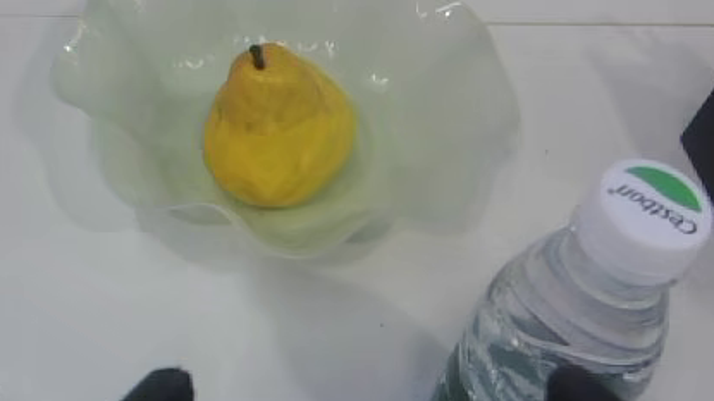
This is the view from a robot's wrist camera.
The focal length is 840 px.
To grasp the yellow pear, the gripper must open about 6.7 cm.
